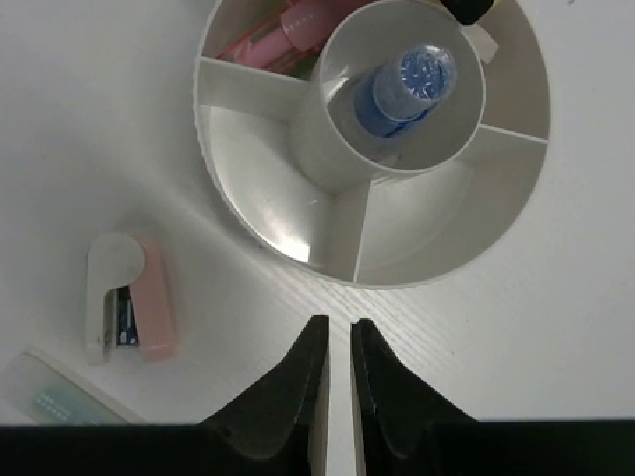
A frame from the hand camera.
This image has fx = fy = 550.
viewer distance to the point at (63, 43) - 288 millimeters
viewer distance to the point at (242, 217) - 213 millimeters
viewer distance to the point at (487, 395) - 325 millimeters
viewer distance to the point at (250, 90) - 233 millimeters
